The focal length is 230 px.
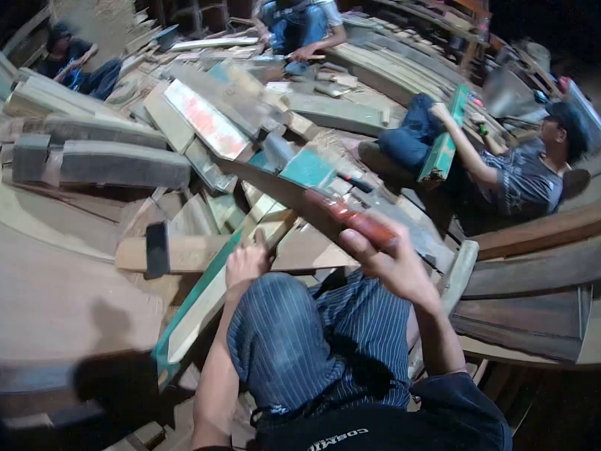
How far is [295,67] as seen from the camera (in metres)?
1.10

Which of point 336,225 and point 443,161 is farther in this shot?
point 443,161

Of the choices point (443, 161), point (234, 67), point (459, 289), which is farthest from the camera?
point (234, 67)

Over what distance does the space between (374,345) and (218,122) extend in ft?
2.58

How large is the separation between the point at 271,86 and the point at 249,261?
1.00 meters

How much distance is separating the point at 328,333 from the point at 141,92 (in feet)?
5.39

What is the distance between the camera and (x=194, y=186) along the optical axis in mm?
808

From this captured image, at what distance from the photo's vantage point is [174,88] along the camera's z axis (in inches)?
33.93

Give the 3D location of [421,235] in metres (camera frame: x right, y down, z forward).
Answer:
(0.462, 0.039, 0.800)

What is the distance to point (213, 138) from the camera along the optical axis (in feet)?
2.19

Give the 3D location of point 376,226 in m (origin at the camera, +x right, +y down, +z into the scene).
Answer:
(0.087, 0.001, 0.253)

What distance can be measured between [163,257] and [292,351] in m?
0.56

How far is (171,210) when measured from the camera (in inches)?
30.54

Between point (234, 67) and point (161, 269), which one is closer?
point (161, 269)

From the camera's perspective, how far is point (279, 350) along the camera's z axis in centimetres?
28.2

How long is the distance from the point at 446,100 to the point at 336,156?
0.87 meters

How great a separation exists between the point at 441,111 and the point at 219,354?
1.04 m

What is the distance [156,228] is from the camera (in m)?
0.63

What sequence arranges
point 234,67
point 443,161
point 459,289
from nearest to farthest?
point 459,289
point 443,161
point 234,67

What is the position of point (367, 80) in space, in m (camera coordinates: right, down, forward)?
(0.412, -0.880, 1.163)

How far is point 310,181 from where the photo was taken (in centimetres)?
52.8

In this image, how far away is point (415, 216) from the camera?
2.731 ft
